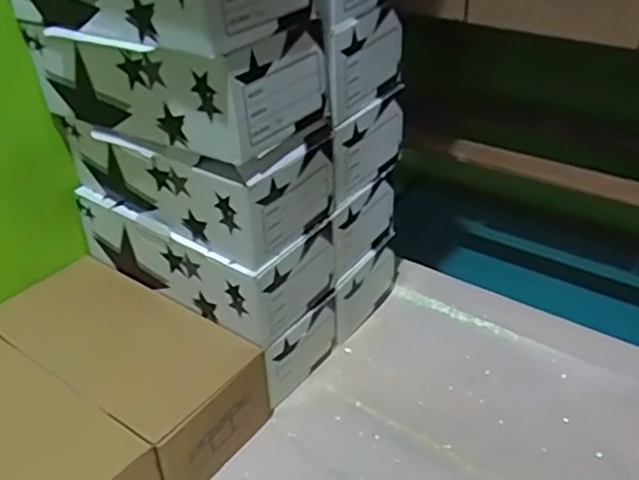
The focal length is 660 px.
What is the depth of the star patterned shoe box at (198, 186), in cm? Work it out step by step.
Opposite edges: (77, 175), (333, 175)
True span ≈ 25.7 cm
Span in the image = 333 - 77 = 256 px
Depth = focal length × true span / span in the image = 660 × 25.7 / 256 = 66.3 cm
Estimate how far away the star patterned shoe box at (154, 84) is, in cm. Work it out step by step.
Opposite edges: (42, 91), (326, 91)
True span ≈ 26.0 cm
Span in the image = 326 - 42 = 284 px
Depth = focal length × true span / span in the image = 660 × 26.0 / 284 = 60.4 cm
